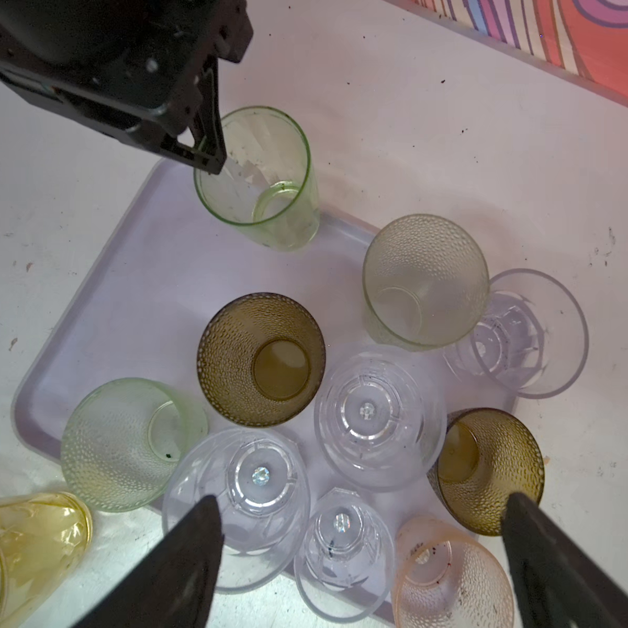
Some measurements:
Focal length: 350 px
**does the tool need to go right to center on the tray seen at column 174, row 265
(yes/no)**
No.

**what depth is the tray seen at column 174, row 265 at
(Unit: cm)**
31.9

